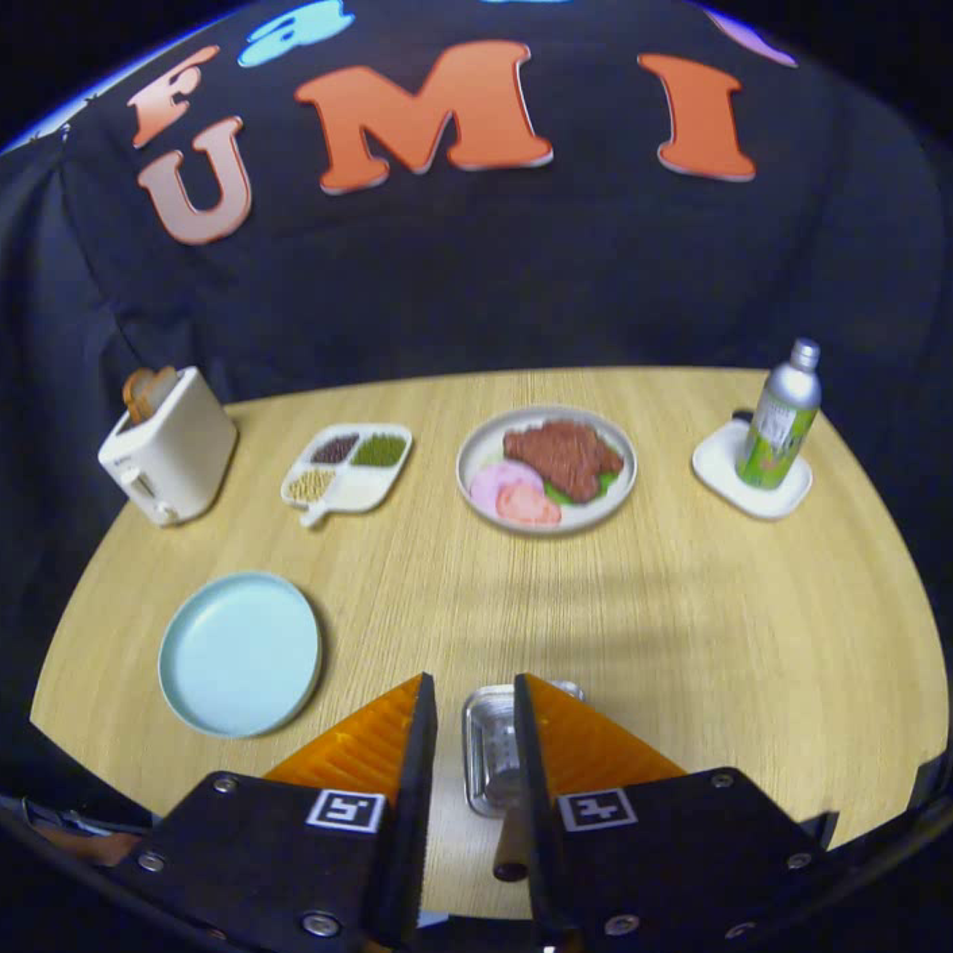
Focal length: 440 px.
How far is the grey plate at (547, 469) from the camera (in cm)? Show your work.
Actual size ≈ 20.3 cm
Opposite edges: (456, 469), (636, 469)
Size in the image = 636 - 456 = 180 px
Distance = focal length × actual size / size in the image = 440 × 20.3 / 180 = 49.6 cm
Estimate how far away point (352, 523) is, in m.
0.50
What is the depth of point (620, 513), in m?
0.45
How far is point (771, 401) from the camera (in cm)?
36.1
